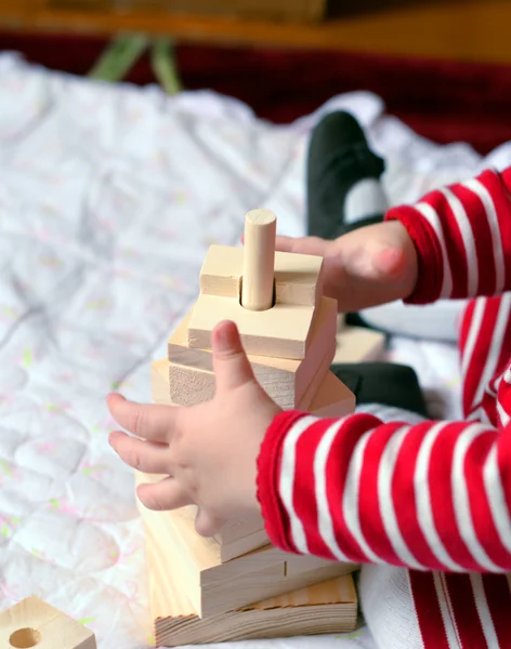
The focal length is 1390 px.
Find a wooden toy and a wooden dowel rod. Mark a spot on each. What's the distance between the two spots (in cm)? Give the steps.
Wooden toy: at (296, 382), depth ≈ 58.5 cm
Wooden dowel rod: at (259, 260), depth ≈ 58.3 cm
Difference in the image plane ≈ 5.4 cm
Depth difference = 58.5 - 58.3 = 0.2 cm
Distance = √(difference in the image plane² + depth difference²) = √(5.4² + 0.2²) = 5.4 cm
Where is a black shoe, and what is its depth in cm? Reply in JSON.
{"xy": [337, 173], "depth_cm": 91.6}
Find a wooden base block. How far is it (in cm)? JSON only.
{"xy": [227, 575], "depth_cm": 62.4}
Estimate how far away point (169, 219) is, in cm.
97.0
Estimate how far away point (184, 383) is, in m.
0.598
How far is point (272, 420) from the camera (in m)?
0.578
